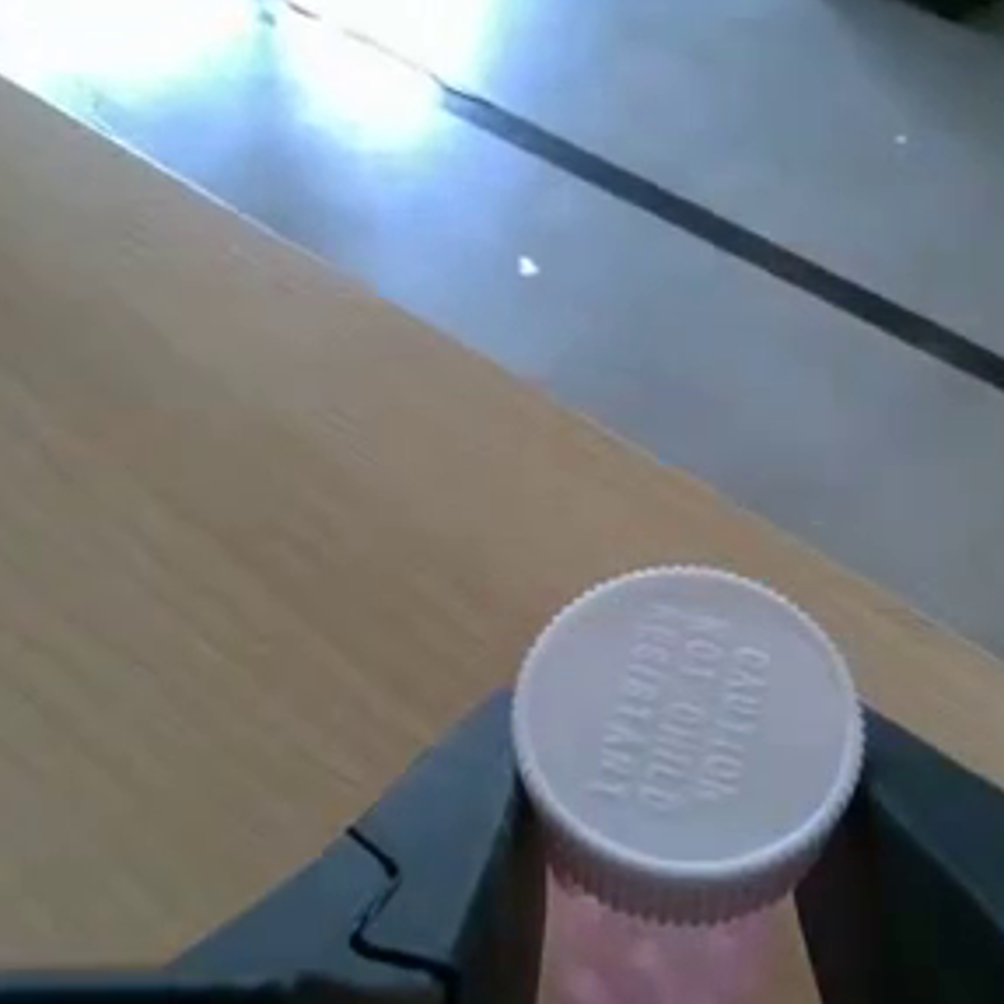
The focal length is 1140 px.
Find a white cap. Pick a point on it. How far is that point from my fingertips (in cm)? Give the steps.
Where the fingertips would meet: at (676, 730), depth ≈ 10.9 cm
White cap: at (690, 722), depth ≈ 8.5 cm
Forward = object depth - fingertip depth = 8.5 - 10.9 = -2.4 cm
Right of the fingertips ≈ -0.1 cm
Down from the fingertips ≈ -0.5 cm
Distance = √(forward² + right² + down²) = √((-2.4)² + (-0.1)² + (-0.5)²) = 2.5 cm
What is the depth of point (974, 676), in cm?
16.3
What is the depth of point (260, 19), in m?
2.108
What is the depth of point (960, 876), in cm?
6.8
